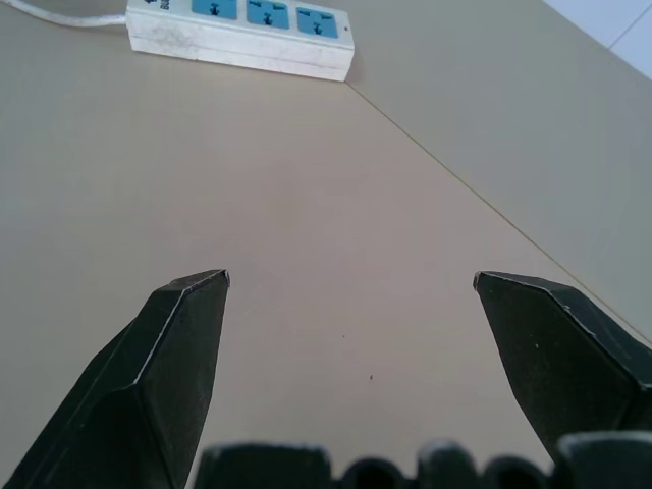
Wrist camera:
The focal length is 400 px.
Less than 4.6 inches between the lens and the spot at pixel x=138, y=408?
Yes

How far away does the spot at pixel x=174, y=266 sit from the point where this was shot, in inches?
9.2 inches

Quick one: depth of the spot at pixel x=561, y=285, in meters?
0.076 meters

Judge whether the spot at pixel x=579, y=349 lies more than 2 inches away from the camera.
Yes

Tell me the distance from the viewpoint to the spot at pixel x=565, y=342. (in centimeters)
6.8 centimeters

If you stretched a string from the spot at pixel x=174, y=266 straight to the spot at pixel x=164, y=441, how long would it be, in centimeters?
18.2 centimeters

